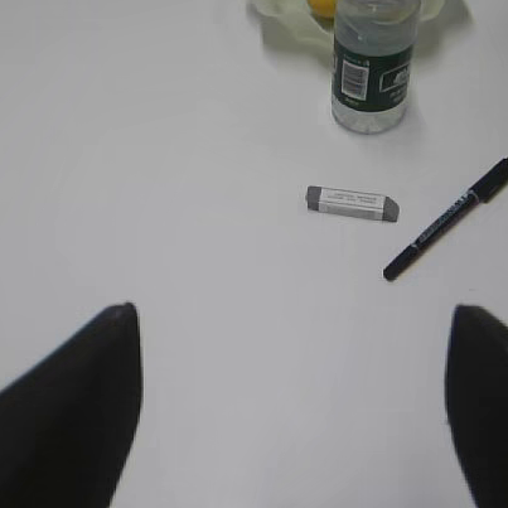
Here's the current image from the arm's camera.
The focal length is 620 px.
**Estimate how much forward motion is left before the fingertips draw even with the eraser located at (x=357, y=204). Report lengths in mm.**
Roughly 300 millimeters.

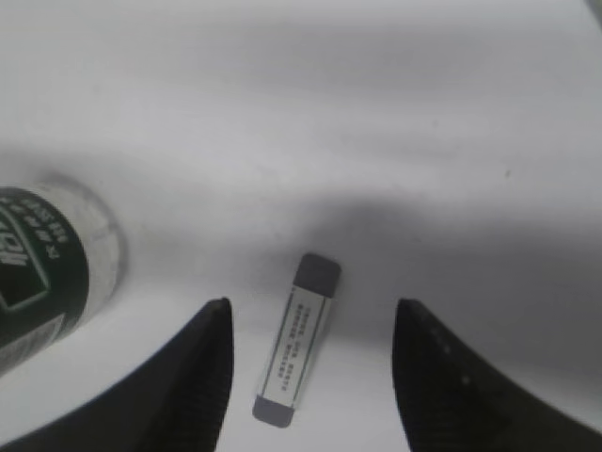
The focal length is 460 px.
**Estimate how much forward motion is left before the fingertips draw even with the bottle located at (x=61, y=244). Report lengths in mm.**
Roughly 28 millimeters.

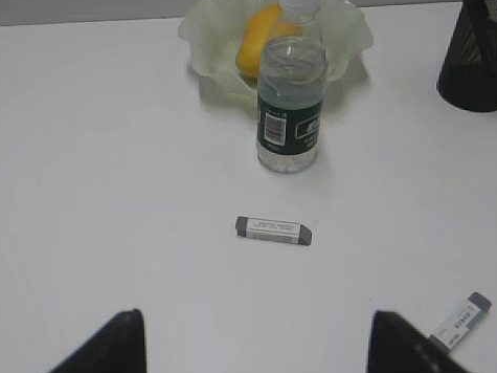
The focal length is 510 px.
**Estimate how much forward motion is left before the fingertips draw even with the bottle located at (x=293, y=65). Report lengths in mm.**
Roughly 327 millimeters.

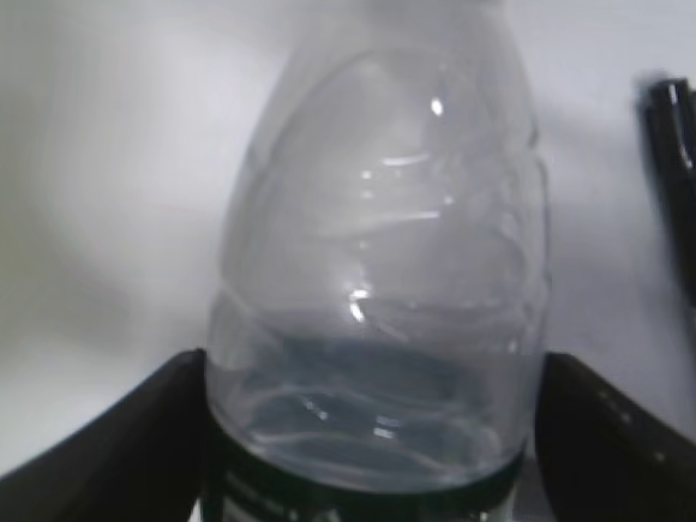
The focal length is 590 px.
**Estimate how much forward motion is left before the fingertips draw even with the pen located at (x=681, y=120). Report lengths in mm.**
Roughly 19 millimeters.

